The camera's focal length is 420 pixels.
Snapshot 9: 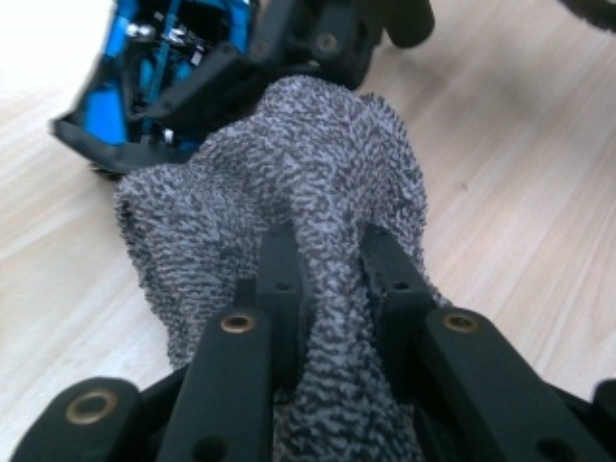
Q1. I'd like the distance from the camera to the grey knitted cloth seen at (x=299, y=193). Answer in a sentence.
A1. It's roughly 82 mm from the lens.

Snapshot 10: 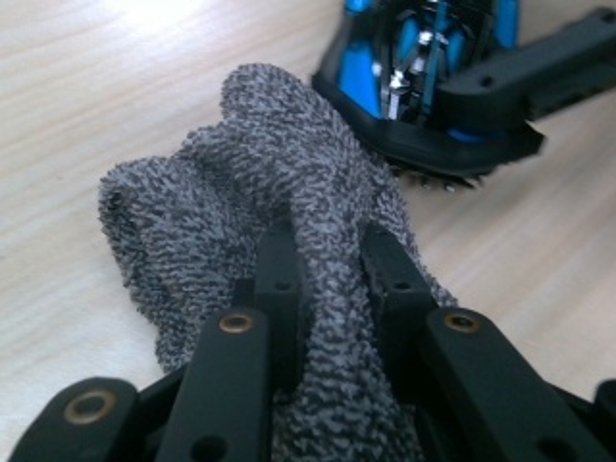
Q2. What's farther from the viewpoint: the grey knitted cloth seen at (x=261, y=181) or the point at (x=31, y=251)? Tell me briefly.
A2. Farther: the point at (x=31, y=251)

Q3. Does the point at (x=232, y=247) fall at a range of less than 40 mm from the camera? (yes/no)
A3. no

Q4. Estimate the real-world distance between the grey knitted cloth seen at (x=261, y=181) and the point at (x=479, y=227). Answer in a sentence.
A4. The distance is about 91 mm.

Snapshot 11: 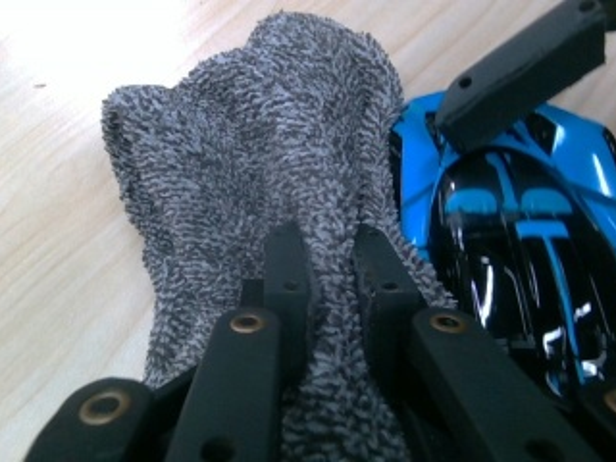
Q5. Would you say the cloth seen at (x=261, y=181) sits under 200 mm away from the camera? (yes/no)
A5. yes

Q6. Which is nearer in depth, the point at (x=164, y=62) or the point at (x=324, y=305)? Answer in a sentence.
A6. That's the point at (x=324, y=305).

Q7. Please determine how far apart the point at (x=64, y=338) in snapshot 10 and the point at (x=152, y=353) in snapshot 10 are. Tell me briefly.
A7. Somewhere around 26 mm.

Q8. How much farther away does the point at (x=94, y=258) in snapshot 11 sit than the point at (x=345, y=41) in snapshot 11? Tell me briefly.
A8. Something like 23 mm.

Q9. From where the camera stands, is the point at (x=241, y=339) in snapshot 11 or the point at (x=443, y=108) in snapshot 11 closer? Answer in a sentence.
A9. Pretty sure it's the point at (x=241, y=339) in snapshot 11.

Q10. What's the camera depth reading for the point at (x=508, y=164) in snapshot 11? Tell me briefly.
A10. Looks like 120 mm.

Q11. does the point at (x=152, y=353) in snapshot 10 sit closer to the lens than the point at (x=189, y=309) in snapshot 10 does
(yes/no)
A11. no

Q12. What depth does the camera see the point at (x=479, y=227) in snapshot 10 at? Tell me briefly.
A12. Maybe 146 mm.

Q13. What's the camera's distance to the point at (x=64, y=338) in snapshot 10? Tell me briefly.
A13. About 112 mm.

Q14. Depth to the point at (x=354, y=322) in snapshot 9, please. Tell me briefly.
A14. Depth: 70 mm.

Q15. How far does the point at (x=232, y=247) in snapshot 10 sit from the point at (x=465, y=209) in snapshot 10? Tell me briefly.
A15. ~93 mm

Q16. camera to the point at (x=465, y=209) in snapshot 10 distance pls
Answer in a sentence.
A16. That's 148 mm.

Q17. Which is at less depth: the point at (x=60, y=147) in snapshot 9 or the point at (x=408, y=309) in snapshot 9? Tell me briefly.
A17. Looks like the point at (x=408, y=309) in snapshot 9.

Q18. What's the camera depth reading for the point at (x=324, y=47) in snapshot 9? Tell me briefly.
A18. Roughly 109 mm from the viewpoint.

